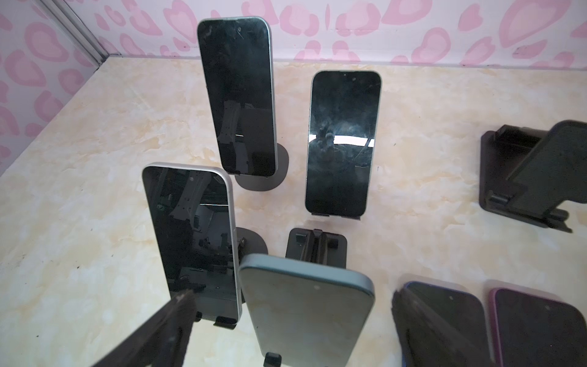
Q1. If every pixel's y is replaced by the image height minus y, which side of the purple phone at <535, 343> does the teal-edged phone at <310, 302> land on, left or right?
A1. Left

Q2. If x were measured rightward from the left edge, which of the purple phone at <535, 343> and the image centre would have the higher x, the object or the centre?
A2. The object

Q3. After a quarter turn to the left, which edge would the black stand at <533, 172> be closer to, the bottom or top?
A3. Top

